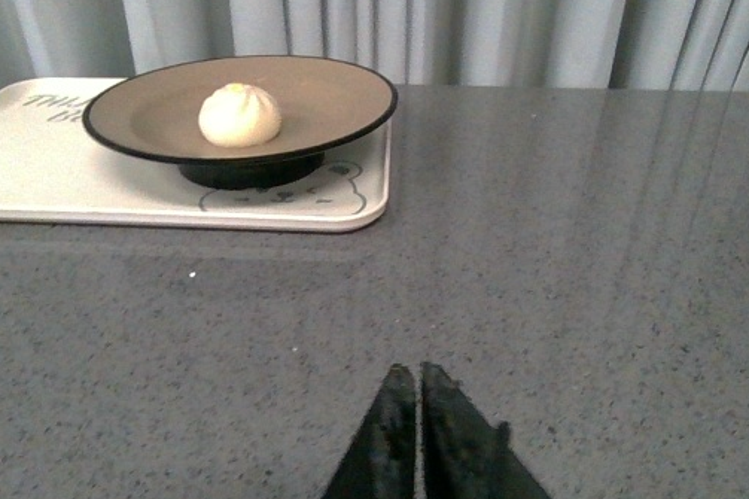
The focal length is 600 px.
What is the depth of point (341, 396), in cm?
25.9
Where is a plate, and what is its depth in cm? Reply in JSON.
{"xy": [332, 100], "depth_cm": 48.6}
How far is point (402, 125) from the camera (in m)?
0.538
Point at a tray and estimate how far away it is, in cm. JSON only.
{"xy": [15, 158], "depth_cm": 47.2}
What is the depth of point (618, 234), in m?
0.377
